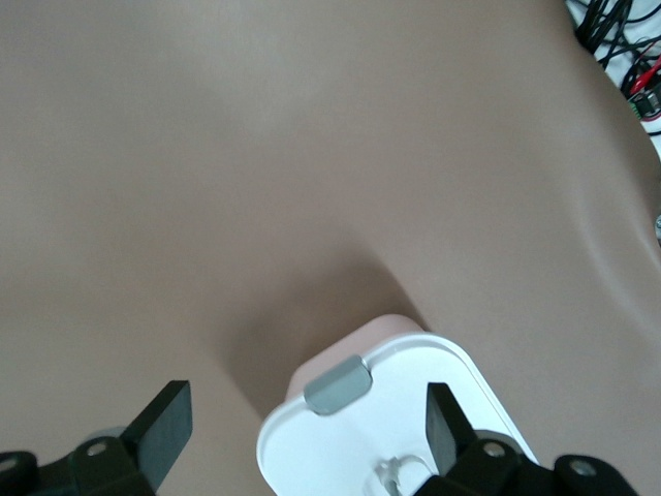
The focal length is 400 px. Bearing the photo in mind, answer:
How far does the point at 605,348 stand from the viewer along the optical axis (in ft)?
1.791

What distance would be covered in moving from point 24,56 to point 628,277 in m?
0.790

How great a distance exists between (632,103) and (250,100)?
1.525ft

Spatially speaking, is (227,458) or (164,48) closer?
(164,48)

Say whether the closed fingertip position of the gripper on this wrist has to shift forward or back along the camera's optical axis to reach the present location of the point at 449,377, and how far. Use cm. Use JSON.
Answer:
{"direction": "forward", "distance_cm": 21.5}

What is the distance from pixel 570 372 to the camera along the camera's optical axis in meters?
0.551

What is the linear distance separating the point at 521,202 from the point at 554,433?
1.111 ft

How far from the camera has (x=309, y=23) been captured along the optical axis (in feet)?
1.506

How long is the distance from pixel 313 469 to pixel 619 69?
0.581 m

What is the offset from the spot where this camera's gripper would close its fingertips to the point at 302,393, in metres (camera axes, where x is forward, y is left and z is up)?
(0.225, 0.021, -0.075)

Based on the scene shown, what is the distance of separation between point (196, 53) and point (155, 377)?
1.352 feet

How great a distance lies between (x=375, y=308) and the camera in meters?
0.525

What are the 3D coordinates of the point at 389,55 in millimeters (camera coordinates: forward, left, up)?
(469, -66, 232)

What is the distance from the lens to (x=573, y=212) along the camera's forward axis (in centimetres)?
50.9

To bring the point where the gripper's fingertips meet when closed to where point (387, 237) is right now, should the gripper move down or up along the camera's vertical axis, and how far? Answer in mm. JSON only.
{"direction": "up", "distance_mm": 81}

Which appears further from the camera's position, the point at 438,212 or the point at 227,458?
the point at 227,458

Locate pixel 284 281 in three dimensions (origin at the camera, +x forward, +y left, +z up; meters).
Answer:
(0.514, 0.063, -0.037)

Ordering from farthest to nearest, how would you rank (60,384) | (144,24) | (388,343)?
1. (60,384)
2. (144,24)
3. (388,343)

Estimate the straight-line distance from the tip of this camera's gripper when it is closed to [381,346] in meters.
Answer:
0.225

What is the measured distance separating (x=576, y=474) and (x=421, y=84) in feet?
1.514

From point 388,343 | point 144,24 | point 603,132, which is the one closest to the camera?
point 388,343

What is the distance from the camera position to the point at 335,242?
50.7 centimetres

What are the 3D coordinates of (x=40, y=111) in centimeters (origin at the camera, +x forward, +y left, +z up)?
(46.6, 34.4, 16.6)

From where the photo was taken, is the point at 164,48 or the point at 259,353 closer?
the point at 164,48

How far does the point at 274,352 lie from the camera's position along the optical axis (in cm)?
53.1

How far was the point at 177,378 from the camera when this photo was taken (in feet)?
1.746

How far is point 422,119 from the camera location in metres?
0.483
